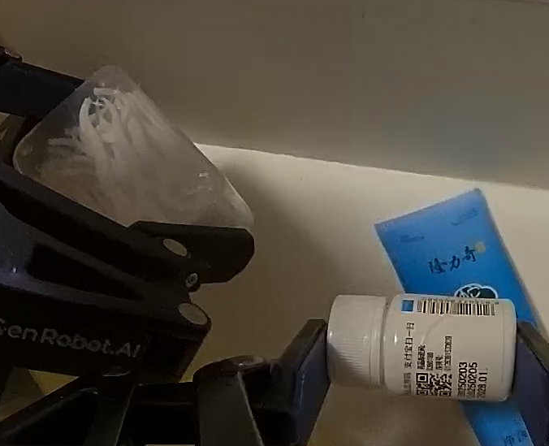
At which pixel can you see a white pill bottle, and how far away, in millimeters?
[425, 348], 121 millimeters

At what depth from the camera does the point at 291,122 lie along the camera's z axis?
245 mm

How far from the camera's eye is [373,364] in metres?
0.12

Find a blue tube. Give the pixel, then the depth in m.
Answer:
[462, 270], 0.216 m

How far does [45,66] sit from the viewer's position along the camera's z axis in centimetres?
27.4

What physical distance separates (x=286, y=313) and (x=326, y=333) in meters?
0.10

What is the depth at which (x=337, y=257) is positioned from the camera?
0.24m

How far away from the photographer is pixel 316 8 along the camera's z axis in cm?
18.3

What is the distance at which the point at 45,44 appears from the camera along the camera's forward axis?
25.8 centimetres

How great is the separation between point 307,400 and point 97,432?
0.146ft

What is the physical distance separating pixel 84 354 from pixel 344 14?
12.5cm

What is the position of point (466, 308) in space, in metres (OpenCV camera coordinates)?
(0.040, 0.018, 0.124)

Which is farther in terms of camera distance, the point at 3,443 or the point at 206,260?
the point at 206,260

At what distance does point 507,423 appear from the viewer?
0.569ft

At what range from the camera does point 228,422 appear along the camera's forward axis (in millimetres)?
81

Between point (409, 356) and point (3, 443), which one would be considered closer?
point (3, 443)

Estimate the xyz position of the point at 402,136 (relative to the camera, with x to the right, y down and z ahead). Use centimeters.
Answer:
(4.9, -3.3, 22.7)

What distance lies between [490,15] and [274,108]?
0.337 feet

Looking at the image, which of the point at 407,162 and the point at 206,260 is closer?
the point at 206,260

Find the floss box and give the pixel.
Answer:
(129, 153)
